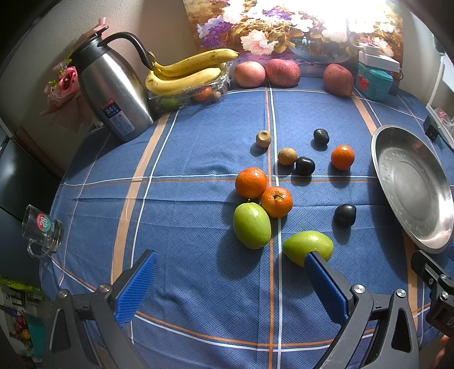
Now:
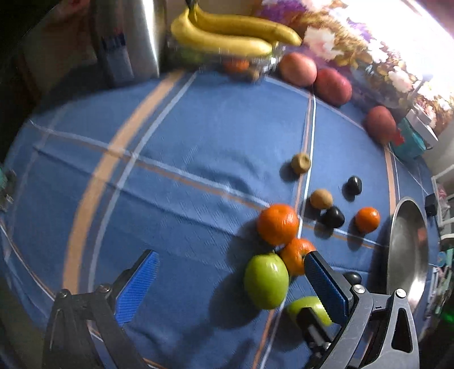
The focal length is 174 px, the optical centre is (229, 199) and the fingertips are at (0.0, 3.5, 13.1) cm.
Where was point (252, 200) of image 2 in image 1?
[232, 176]
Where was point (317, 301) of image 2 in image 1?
[310, 234]
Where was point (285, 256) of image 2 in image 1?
[262, 202]
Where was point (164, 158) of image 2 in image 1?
[169, 172]
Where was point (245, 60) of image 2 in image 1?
[206, 87]
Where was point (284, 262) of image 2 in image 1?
[261, 206]
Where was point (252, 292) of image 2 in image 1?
[242, 237]
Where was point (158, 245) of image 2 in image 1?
[174, 225]
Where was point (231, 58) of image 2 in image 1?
[195, 91]
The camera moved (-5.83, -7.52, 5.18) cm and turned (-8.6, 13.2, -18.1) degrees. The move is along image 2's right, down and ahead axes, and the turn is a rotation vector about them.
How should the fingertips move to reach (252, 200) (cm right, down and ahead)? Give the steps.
Match in image 1: (232, 176)
Lens distortion: small
Corrected for the turn = (232, 176) rotated by (8.6, -13.2, 18.1) degrees = (203, 144)
Parallax in y = 144 - 200 = -56 px
Pixels from centre = 144 - 199 = -55 px
Depth = (focal length × move down - pixels from centre × move ahead) / parallax = (174 × (-7.52) - (-55) × 5.18) / (-56) = (-1308.48 - (-284.9)) / (-56) = -1023.58 / (-56) = 18.3 cm
Right of the camera = (x - centre x) × depth / focal length = (252 - 229) × 18.3 / 174 = 2.4 cm
Down from the camera = (y - centre y) × depth / focal length = (200 - 199) × 18.3 / 174 = 0.1 cm
From the fingertips = (right, down, depth) - fingertips = (2.4, 0.1, 18.3) - (0.0, 3.5, 13.1) = (2.4, -3.4, 5.2) cm
Between the fingers? no
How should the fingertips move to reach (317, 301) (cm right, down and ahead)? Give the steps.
Match in image 1: (310, 234)
Lens distortion: too large to triangulate
Depth ≈ 13.5 cm
Right of the camera ≈ 8.7 cm
Down from the camera ≈ 10.1 cm
From the fingertips = (right, down, depth) - fingertips = (8.7, 10.1, 13.5) - (0.0, 3.5, 13.1) = (8.7, 6.6, 0.4) cm
Between the fingers? no
